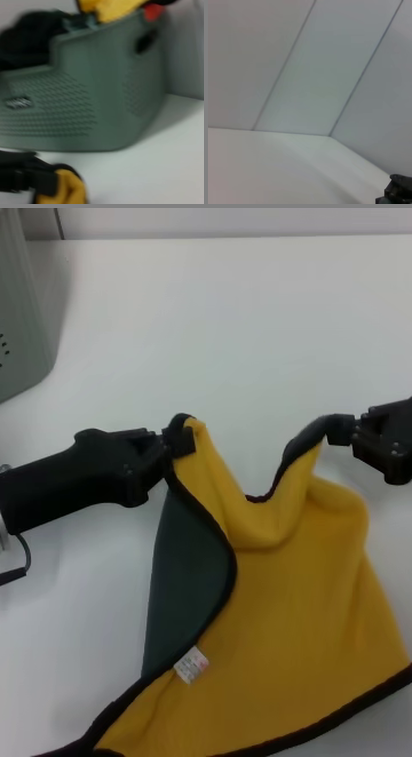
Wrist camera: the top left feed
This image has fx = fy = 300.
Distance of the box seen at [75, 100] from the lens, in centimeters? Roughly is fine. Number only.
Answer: 46
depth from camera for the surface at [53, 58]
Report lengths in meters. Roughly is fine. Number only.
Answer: 0.43
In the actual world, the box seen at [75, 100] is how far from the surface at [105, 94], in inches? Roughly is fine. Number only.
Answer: 2
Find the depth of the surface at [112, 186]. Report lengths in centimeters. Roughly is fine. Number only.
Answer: 43
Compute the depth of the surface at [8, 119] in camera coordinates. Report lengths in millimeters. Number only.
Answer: 545
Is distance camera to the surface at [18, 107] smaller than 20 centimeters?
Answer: no
